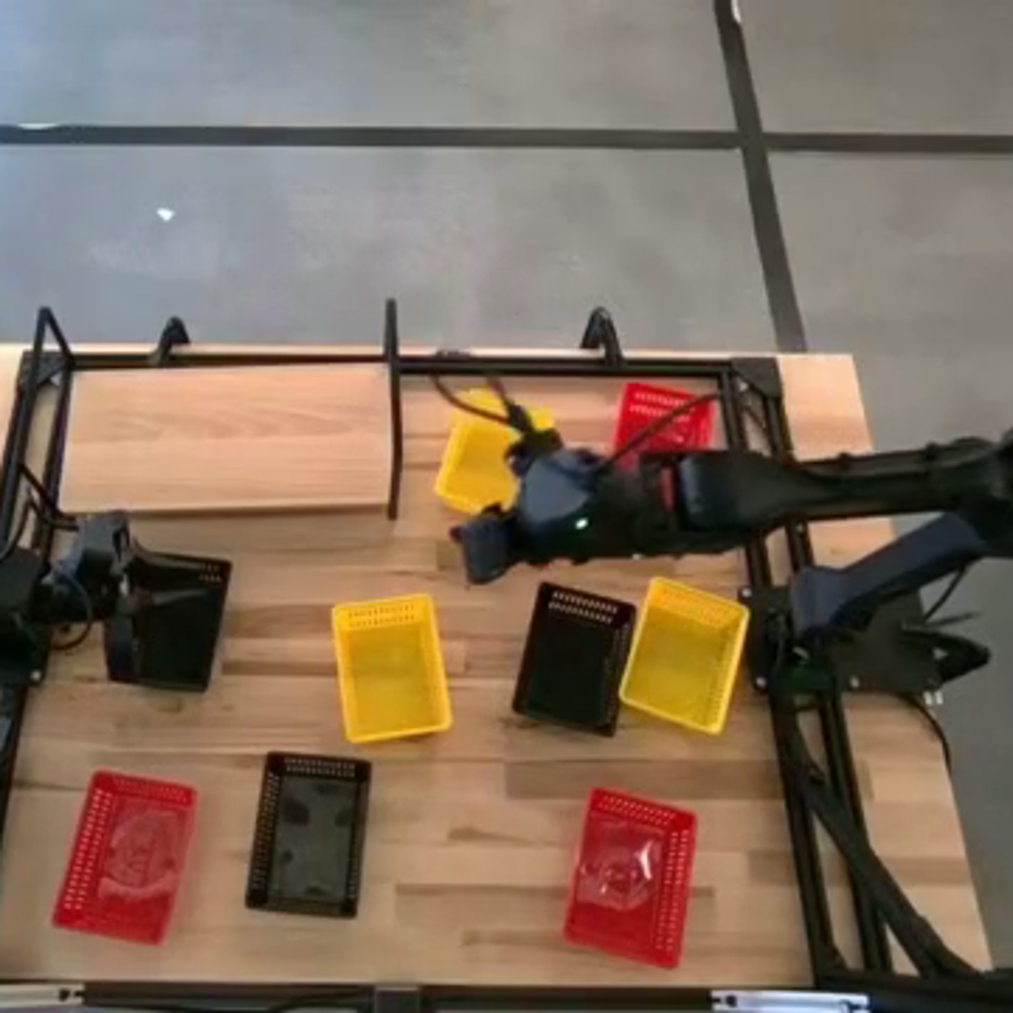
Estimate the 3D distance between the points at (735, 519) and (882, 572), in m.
0.26
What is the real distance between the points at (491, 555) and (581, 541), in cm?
7.7
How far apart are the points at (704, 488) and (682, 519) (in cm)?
2.8
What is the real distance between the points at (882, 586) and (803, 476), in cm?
23.0
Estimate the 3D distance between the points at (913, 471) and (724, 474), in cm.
13.2
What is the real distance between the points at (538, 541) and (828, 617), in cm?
33.5
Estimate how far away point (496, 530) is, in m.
0.74
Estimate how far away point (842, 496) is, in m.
0.66
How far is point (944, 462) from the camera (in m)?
0.65
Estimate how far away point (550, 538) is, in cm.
76.6
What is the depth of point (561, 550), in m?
0.77
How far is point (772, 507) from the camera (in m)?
0.66
